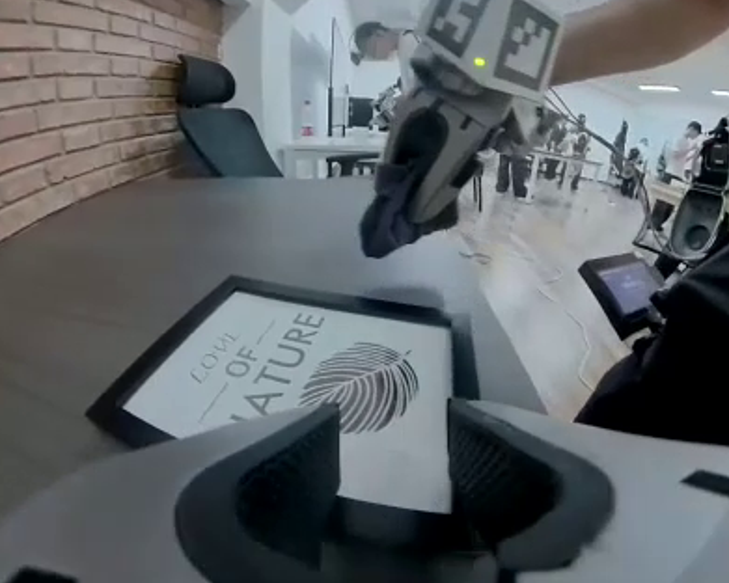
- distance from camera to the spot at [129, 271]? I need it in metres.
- 0.260 m
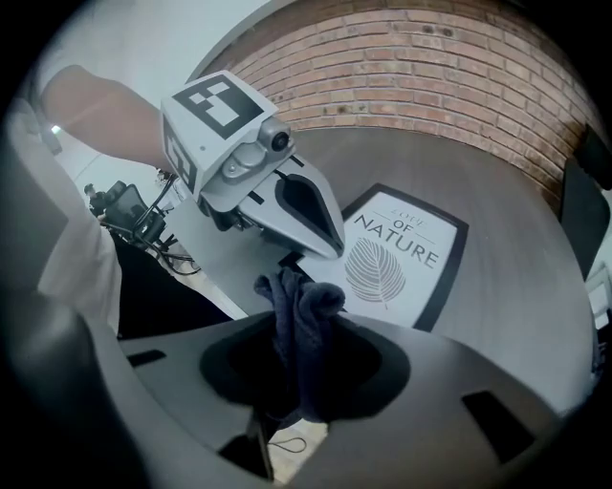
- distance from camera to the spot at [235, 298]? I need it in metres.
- 0.153 m
